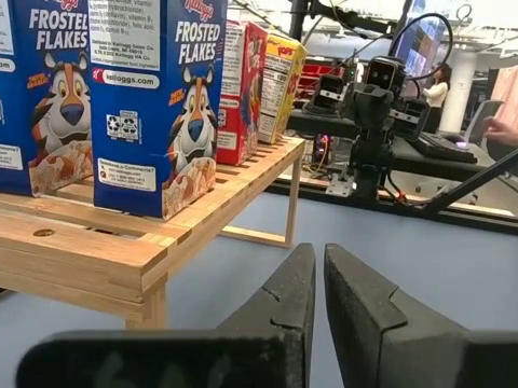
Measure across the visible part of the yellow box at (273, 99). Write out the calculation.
Real span ≈ 11.8 cm
Edges: (263, 141), (289, 39)
Span in the image = √((289 − 263)² + (141 − 39)²) = 105 px
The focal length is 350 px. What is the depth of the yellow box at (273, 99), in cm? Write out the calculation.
Distance = focal length × real span / span in the image = 350 × 11.8 / 105 = 39.3 cm
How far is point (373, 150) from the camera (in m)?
0.71
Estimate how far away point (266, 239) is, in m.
0.55
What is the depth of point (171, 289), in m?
0.41
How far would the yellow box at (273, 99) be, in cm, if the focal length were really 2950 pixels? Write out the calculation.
Distance = focal length × real span / span in the image = 2950 × 11.8 / 105 = 331.5 cm
